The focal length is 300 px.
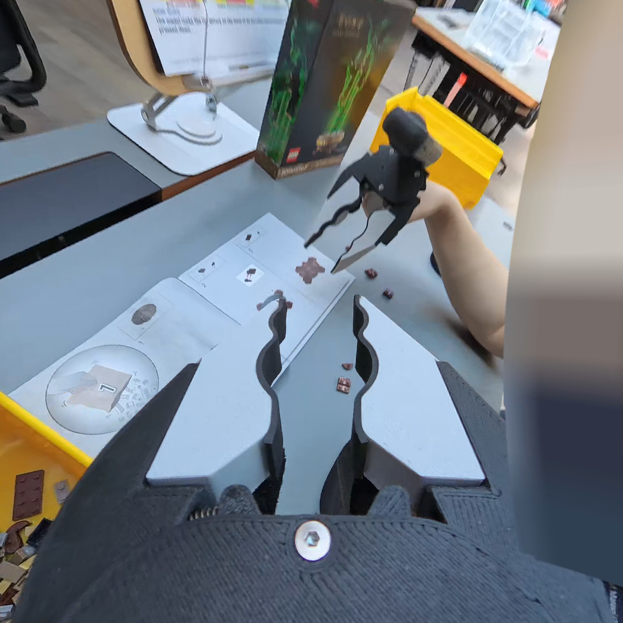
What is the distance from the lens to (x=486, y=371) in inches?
18.93

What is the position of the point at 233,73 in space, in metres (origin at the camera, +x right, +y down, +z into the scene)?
(-0.098, -0.302, 0.415)

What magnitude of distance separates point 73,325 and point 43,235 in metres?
0.12

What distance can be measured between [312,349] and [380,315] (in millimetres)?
284

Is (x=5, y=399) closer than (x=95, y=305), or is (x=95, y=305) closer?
(x=5, y=399)

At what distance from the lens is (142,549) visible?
0.05 metres

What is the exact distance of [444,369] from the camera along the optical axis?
0.292ft

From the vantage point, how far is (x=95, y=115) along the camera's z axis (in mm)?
1603

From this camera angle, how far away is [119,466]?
65mm

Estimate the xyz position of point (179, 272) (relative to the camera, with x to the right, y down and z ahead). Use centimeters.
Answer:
(-16.4, -4.7, 39.3)

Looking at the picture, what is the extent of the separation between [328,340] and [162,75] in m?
0.36

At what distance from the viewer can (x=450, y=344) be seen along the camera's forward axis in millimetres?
486

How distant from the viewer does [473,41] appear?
167.3 cm

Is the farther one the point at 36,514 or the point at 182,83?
the point at 182,83

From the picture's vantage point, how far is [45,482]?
0.24 m

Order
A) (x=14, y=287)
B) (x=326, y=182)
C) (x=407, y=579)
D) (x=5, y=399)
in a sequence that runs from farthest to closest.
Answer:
(x=326, y=182), (x=14, y=287), (x=5, y=399), (x=407, y=579)

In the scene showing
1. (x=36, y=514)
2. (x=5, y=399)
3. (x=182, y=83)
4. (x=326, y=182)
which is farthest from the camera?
(x=326, y=182)

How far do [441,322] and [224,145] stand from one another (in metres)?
0.49

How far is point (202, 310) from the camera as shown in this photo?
1.197 feet

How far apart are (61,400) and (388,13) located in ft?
2.01

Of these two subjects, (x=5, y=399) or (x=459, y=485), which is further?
(x=5, y=399)

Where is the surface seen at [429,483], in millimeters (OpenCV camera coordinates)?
(24, 36, 59)

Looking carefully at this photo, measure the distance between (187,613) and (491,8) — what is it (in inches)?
95.28
